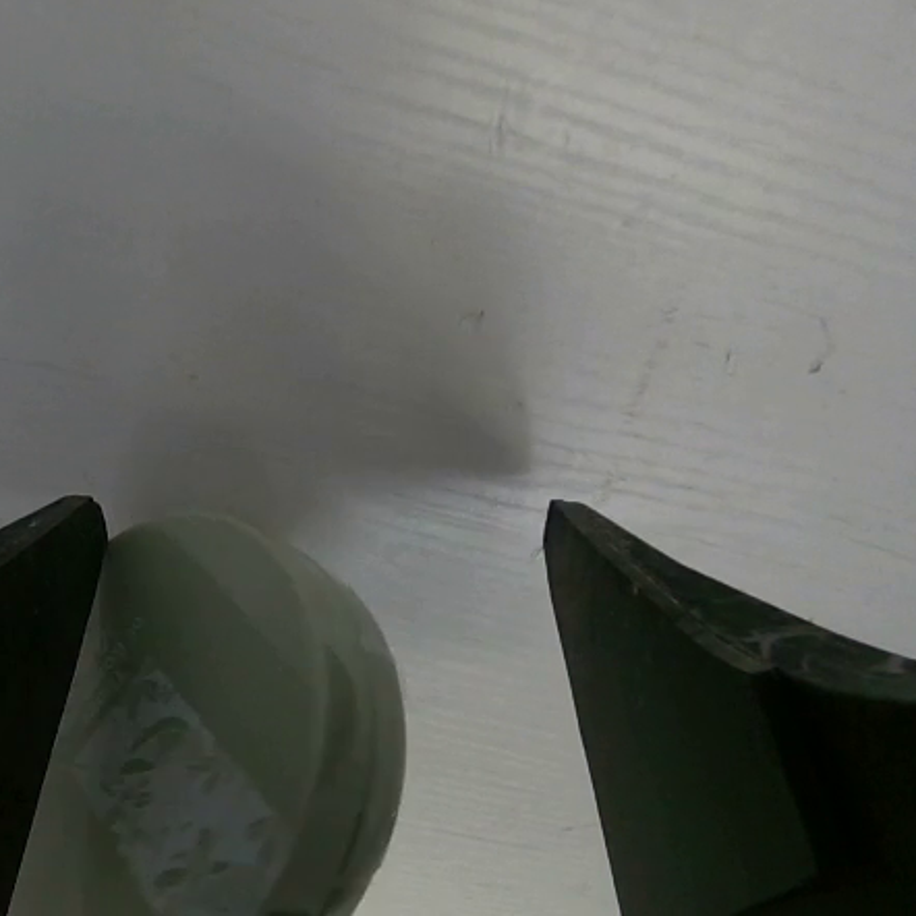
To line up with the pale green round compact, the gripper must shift left.
